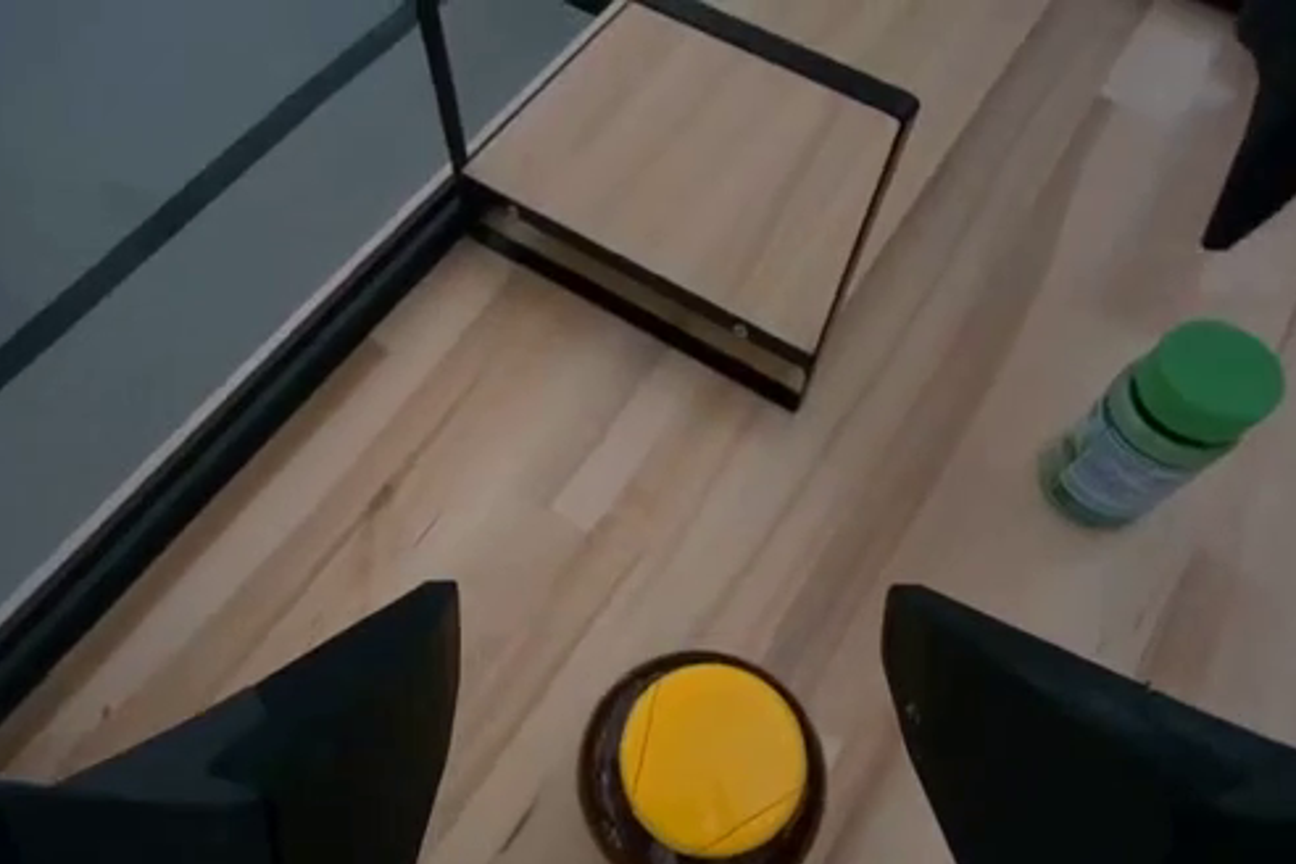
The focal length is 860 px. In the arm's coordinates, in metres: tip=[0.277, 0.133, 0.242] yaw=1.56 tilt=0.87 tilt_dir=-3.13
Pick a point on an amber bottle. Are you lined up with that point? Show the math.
Amber bottle: pixel (702, 775)
Where the gripper would land if it went straight down: (663, 796)
Error right in the picture ≈ 0.010 m
Error up in the picture ≈ 0.005 m
Picture right, in the arm's axes = (cos(yaw), sin(yaw)) = (cos(1.56), sin(1.56)) = (0.011, 1.000)
Picture up, in the arm's axes = (-sin(yaw), cos(yaw)) = (-1.000, 0.011)
Move = error right · picture right + error up · picture up = 0.010 · (0.011, 1.000) + 0.005 · (-1.000, 0.011) = (-0.005, 0.010) m
New position = tip + move = (0.277, 0.133) + (-0.005, 0.010) = (0.272, 0.143) m
Length of the move = √((-0.005)² + 0.010²) = 0.011 m
Lined up (within 0.02 m)? 0.011 < 0.02, so yes
